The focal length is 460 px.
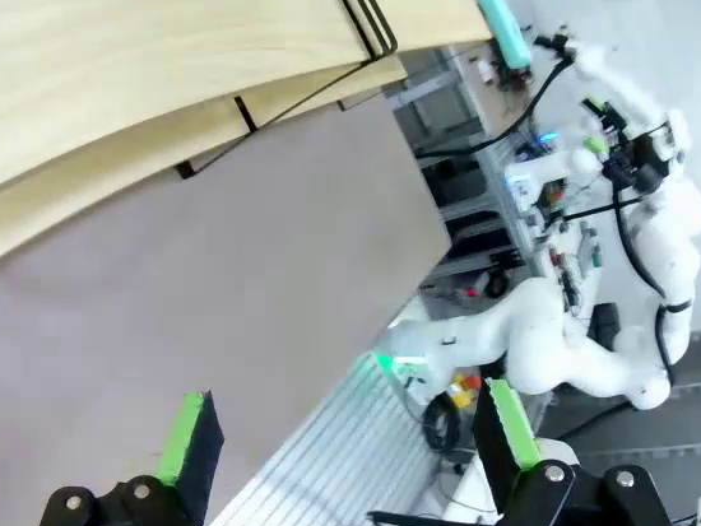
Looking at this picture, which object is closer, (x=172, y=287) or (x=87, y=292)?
(x=87, y=292)

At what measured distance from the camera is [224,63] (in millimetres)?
261

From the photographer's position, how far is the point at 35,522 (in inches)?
14.37

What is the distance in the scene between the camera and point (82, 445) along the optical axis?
0.435m

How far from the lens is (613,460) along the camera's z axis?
2.696 meters

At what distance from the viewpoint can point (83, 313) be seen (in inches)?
18.57

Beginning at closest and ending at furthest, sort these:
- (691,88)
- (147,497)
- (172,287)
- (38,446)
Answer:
(147,497) → (38,446) → (172,287) → (691,88)

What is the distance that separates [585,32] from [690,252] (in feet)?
9.324

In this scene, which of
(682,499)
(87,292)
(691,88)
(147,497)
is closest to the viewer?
(147,497)

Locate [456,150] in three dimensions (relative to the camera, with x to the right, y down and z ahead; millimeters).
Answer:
(459, -487, 1929)

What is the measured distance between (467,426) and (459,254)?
1508 mm

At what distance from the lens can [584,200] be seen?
2.667 meters

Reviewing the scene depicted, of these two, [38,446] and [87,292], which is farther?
[87,292]

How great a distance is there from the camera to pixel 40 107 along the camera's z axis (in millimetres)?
171

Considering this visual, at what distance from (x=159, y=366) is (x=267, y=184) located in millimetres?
332

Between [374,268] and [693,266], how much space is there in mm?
591

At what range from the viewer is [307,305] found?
28.92 inches

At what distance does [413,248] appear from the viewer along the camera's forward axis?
99.2 centimetres

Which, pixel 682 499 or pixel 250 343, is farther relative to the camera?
pixel 682 499

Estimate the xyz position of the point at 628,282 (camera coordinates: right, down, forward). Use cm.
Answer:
(214.8, 12.8, 312.4)

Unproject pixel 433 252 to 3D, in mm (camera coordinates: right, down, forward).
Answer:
(191, -24, 1048)

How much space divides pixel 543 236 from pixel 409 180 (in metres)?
1.335

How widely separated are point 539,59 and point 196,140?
120.36 inches
